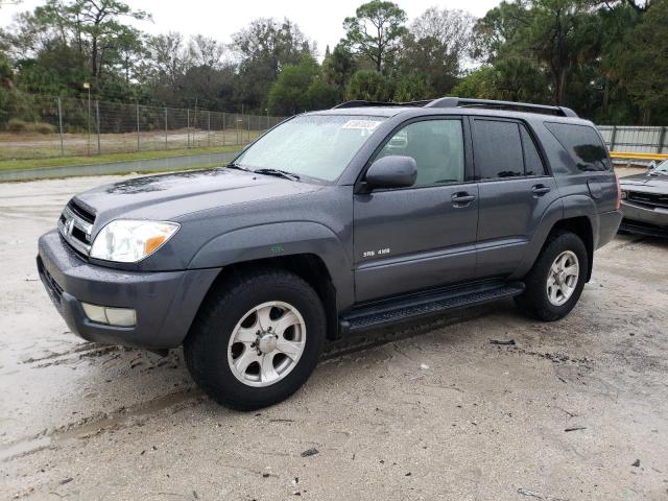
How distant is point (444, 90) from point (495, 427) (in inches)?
2788

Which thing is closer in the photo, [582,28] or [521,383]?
[521,383]

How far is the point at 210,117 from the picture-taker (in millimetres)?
29781

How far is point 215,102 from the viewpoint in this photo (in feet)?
261

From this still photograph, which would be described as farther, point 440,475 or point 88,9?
point 88,9

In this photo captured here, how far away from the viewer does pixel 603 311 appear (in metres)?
5.20

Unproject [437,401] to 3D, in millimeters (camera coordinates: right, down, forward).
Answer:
(640, 930, 3355)

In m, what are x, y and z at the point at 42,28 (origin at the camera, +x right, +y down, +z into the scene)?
(-29.47, -22.41, 54.97)

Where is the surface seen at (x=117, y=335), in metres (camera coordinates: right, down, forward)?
(-1.11, 0.44, 2.79)

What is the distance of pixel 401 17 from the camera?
71125 mm

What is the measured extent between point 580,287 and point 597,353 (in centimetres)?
93

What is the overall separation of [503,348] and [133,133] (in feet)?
75.5

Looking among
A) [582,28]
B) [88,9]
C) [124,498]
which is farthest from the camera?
[88,9]

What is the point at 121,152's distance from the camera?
23.3 meters

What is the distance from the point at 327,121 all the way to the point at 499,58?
1888 inches

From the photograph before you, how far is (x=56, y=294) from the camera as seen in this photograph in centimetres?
310

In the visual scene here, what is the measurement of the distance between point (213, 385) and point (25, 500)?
98cm

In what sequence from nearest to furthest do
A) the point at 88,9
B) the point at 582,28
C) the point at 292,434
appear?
the point at 292,434 < the point at 582,28 < the point at 88,9

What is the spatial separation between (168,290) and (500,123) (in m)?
2.97

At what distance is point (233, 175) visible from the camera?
3.84 m

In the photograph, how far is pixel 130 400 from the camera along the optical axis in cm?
326

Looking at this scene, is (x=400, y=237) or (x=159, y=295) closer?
(x=159, y=295)

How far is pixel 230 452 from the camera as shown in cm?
279
